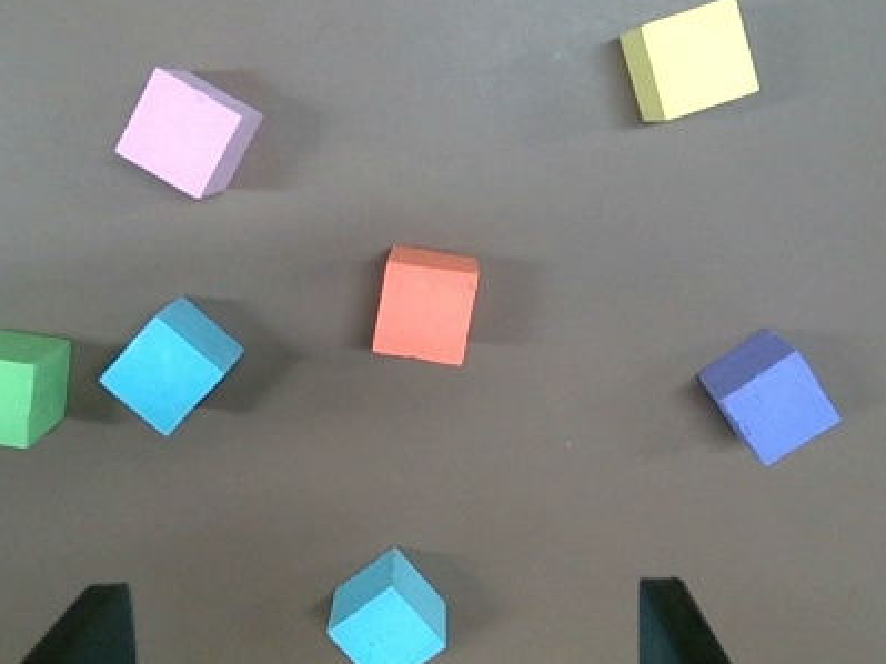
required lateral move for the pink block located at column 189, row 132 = left
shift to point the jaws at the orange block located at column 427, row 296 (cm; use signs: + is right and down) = [0.4, -0.4]
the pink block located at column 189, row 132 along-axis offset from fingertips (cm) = 37.8
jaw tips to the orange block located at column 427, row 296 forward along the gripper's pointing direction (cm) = 38.6
